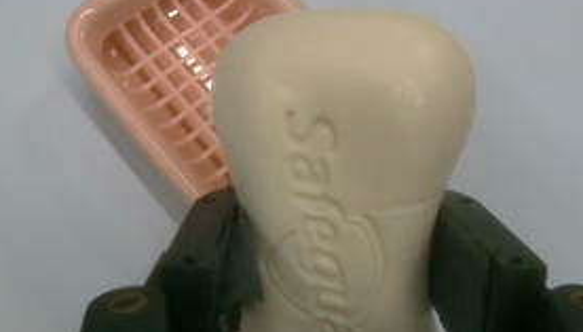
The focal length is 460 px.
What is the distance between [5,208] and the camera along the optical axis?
19.2cm

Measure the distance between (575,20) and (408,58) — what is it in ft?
0.72

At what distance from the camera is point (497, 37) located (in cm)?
23.8

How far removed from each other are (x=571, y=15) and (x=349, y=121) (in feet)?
0.75

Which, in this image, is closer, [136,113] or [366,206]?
[366,206]

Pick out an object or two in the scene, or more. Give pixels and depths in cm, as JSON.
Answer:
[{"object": "pink soap dish", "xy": [161, 66], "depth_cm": 20.3}]

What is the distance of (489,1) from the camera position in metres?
0.24

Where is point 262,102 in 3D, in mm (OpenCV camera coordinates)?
(-5, -11, 81)

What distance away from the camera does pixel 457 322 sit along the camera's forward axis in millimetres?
82

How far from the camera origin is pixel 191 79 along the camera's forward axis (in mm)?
200

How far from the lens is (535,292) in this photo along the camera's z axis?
0.230ft

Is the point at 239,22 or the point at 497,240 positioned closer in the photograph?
the point at 497,240

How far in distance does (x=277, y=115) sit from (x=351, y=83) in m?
0.01

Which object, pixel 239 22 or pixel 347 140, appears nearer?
pixel 347 140

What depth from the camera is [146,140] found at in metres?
0.17

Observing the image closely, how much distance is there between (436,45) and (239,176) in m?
0.04

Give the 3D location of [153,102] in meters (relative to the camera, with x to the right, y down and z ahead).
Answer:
(-0.058, -0.026, 0.195)

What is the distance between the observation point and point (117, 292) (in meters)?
0.07
